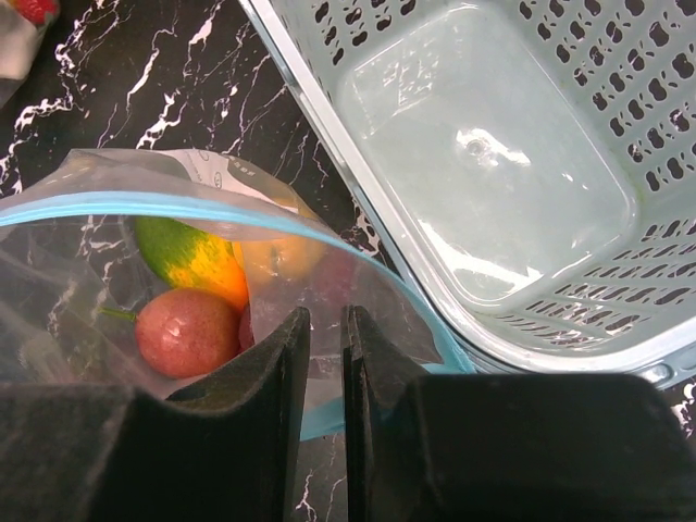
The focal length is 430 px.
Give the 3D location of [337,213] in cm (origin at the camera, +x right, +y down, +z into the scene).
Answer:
(-0.9, -4.2, 34.7)

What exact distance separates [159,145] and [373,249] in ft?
0.713

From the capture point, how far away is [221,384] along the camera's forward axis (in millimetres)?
77

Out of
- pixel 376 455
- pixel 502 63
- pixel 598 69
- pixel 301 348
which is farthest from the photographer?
pixel 502 63

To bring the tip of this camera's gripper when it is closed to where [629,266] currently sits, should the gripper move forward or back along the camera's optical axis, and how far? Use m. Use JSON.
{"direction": "forward", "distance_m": 0.103}

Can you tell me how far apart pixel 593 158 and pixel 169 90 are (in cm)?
36.1

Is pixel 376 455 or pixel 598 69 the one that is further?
pixel 598 69

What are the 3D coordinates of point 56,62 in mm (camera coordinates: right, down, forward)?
(-286, -197, 412)

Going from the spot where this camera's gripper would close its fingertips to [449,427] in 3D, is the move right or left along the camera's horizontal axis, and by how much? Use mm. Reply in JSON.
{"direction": "right", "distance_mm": 17}

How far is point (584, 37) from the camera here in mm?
278

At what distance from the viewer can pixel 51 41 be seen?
1.365ft

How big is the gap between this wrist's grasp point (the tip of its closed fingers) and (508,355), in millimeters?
66

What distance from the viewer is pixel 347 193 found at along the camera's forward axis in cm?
34.8

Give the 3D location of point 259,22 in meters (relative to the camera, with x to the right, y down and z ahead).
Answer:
(-0.040, -0.108, 0.189)

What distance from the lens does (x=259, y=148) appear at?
0.366 meters

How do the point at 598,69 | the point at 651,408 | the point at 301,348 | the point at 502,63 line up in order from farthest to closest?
the point at 502,63 → the point at 598,69 → the point at 301,348 → the point at 651,408

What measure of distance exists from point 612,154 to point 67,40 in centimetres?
49.7

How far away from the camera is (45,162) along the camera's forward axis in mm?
401

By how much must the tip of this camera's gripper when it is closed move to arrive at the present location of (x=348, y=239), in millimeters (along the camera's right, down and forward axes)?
(8, -37, 193)

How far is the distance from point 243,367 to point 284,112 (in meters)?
0.318

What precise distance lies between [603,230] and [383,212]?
218 mm

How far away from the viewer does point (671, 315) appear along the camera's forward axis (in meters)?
0.153

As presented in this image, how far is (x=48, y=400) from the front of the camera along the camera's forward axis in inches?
1.27

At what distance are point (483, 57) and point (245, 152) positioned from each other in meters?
0.211

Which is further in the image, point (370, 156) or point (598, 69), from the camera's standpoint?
point (370, 156)

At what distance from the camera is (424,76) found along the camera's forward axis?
0.346 m
